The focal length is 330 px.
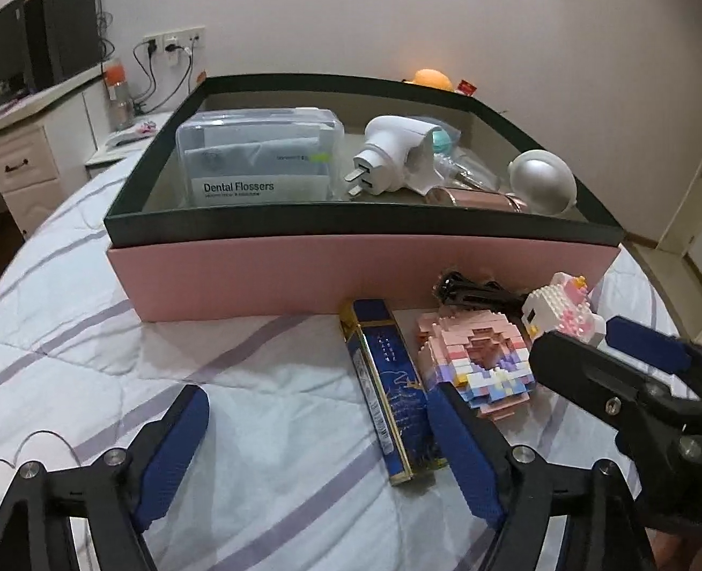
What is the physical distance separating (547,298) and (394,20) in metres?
1.294

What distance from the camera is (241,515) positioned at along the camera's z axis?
0.287ft

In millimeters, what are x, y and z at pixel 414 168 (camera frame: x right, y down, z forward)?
(45, -80, 216)

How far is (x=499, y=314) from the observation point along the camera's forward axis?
5.59 inches

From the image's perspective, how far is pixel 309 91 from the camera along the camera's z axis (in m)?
0.278

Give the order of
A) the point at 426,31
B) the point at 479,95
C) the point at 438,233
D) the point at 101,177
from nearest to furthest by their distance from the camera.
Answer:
the point at 438,233 → the point at 101,177 → the point at 426,31 → the point at 479,95

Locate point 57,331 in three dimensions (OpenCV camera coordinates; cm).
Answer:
(-14.5, 2.2, 11.5)

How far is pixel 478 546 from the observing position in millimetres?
89

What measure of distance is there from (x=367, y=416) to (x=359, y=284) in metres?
0.055

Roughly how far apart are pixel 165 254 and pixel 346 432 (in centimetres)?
9.7

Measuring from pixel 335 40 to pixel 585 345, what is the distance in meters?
1.296

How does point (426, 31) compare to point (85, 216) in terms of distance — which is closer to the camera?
point (85, 216)

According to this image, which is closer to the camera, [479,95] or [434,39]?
[434,39]

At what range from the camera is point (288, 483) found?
9.9 centimetres

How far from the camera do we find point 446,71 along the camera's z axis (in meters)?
1.112

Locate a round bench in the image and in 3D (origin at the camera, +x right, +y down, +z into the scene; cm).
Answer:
(268,526), at (-2.5, 8.1, 8.7)

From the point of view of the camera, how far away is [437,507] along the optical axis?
9.9 cm

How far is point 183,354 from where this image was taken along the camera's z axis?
4.95 inches

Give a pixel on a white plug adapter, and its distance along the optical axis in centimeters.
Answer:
[386,156], 20.0 centimeters
